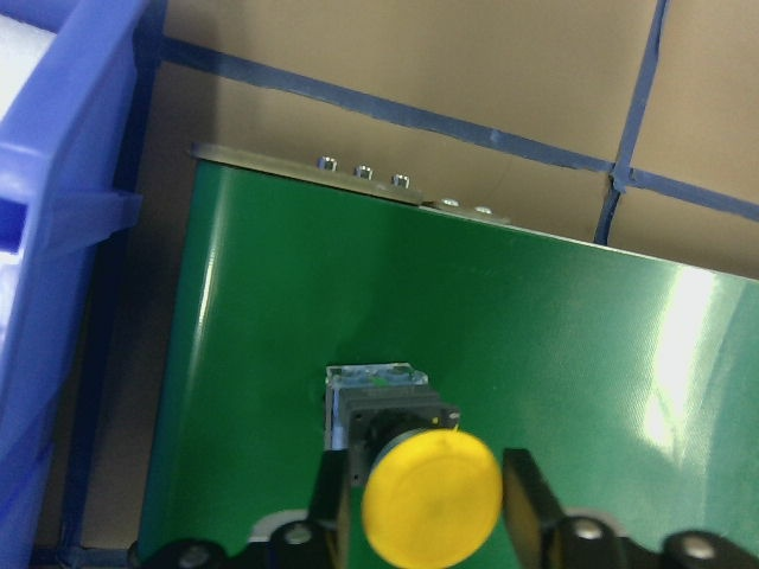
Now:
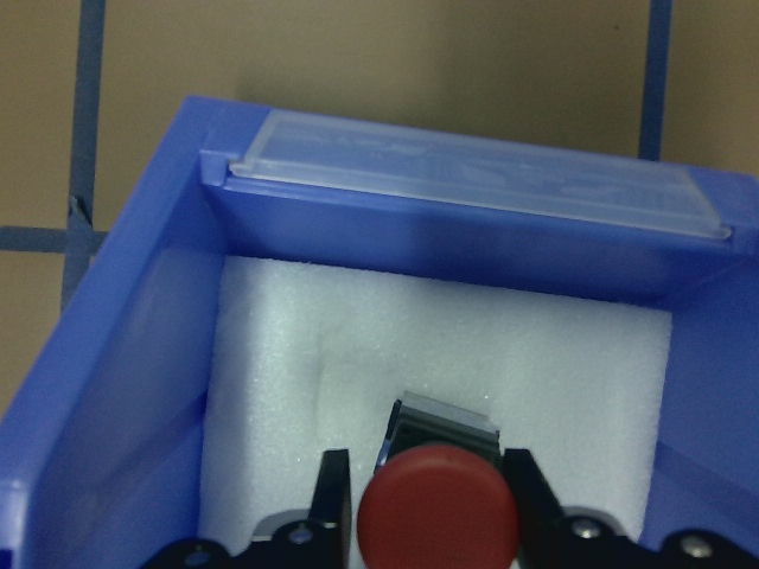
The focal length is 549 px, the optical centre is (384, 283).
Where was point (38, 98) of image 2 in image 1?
out of view
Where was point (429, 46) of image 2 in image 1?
out of view
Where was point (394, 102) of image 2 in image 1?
out of view
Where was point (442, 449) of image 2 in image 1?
moved
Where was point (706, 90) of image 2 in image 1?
out of view
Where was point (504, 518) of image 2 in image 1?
moved
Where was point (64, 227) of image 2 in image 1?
out of view
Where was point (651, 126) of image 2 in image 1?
out of view
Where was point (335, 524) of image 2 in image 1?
on the gripper
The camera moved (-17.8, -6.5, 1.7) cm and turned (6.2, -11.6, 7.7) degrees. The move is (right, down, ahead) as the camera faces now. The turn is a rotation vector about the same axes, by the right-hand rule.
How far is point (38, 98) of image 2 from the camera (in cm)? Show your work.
Match in image 1: out of view, so can't triangulate
Estimated depth ≈ 21.0 cm
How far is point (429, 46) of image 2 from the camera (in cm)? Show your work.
Match in image 1: out of view, so can't triangulate
Estimated depth ≈ 22.3 cm
